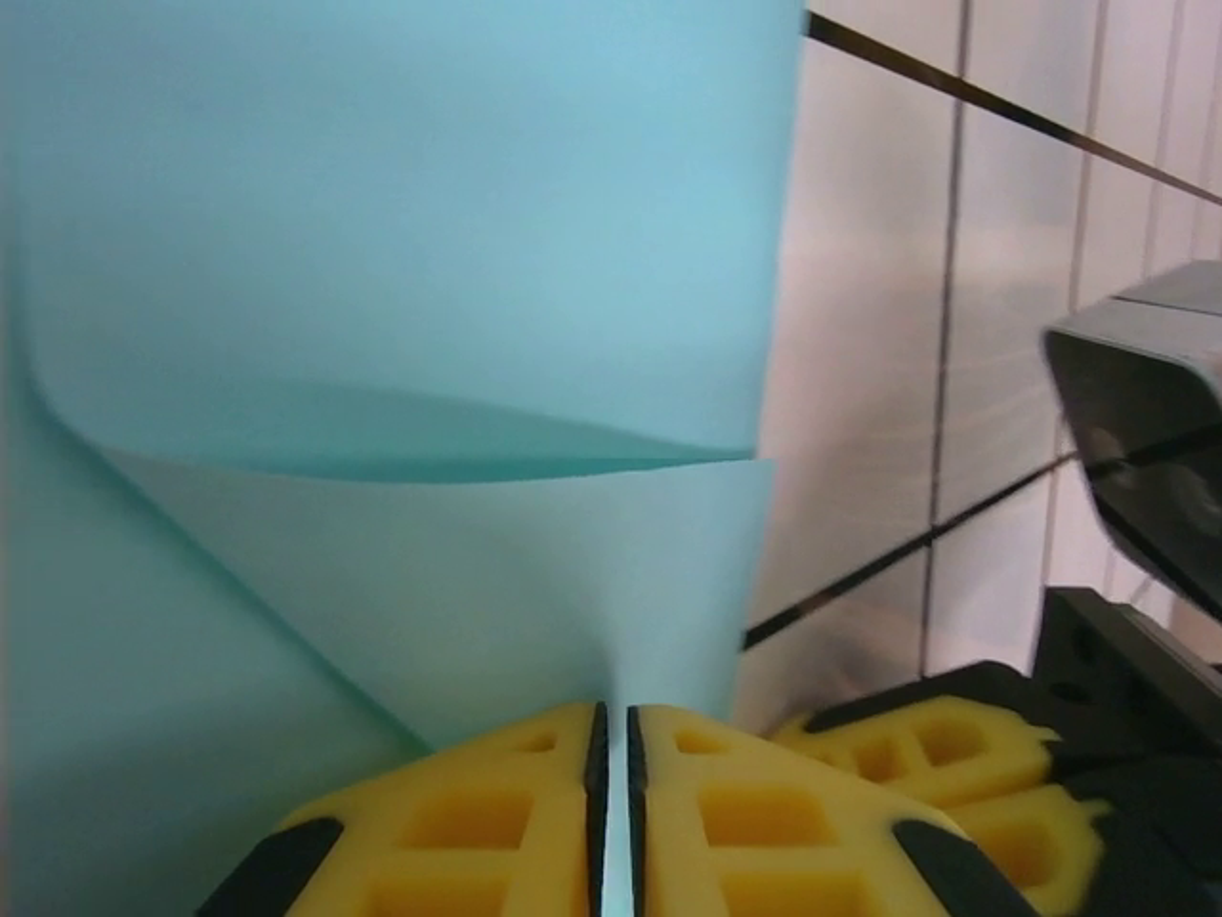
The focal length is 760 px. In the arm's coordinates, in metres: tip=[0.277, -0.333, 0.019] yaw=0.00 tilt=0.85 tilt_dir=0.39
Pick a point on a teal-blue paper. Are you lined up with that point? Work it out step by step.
Teal-blue paper: pixel (396, 285)
Going straight down, the gripper lands at: (561, 709)
Error right in the image: about -0.022 m
Error up in the image: about 0.055 m
Image right, in the arm's axes = (cos(yaw), sin(yaw)) = (cos(0.00), sin(0.00)) = (1.000, 0.000)
Image up, in the arm's axes = (-sin(yaw), cos(yaw)) = (0.000, 1.000)
Move = error right * image right + error up * image up = -0.022 * (1.000, 0.000) + 0.055 * (0.000, 1.000) = (-0.022, 0.055) m
Target = tip + move = (0.277, -0.333) + (-0.022, 0.055) = (0.255, -0.278) m
Distance to move = sqrt((-0.022)^2 + 0.055^2) = 0.059 m
Lined up (within 0.02 m)? 0.059 >= 0.02, so no
